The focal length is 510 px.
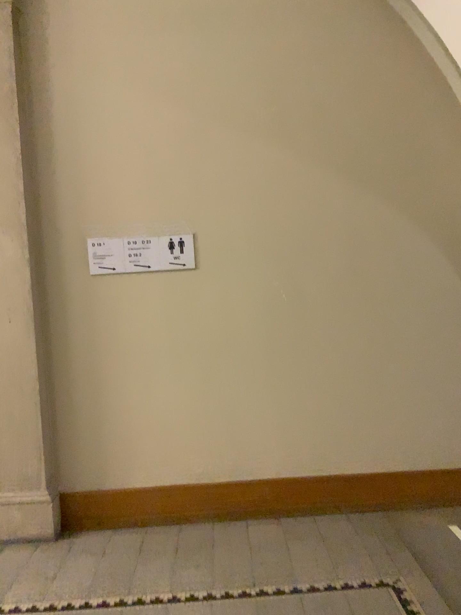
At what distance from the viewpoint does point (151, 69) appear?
3.01 metres

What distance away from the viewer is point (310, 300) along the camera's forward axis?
308 centimetres

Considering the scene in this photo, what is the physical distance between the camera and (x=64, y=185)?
303 cm

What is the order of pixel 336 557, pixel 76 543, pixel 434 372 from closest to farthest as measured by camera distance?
pixel 336 557 → pixel 76 543 → pixel 434 372

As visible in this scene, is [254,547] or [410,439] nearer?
[254,547]

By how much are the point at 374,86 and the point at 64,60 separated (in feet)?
6.01

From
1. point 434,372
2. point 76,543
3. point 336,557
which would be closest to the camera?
point 336,557

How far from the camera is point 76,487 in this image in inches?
122

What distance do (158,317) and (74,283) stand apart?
540 mm

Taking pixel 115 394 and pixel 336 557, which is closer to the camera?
pixel 336 557

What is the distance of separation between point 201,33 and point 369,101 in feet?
3.51

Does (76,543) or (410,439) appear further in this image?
(410,439)

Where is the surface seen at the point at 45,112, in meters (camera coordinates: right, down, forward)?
(-1.09, -1.11, 3.01)

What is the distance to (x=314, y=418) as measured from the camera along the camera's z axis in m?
3.11

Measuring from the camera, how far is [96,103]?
3008 mm

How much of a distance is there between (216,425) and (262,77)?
82.7 inches

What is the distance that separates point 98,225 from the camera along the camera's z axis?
9.96 ft

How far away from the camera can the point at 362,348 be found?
10.1 feet

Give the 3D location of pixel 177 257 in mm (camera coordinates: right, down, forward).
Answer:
(-309, -261, 3045)

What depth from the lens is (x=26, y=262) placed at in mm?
2918

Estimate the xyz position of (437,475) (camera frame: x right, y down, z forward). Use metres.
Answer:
(1.25, 1.06, 3.08)

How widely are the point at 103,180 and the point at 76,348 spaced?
102 centimetres

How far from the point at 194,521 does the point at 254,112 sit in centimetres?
248
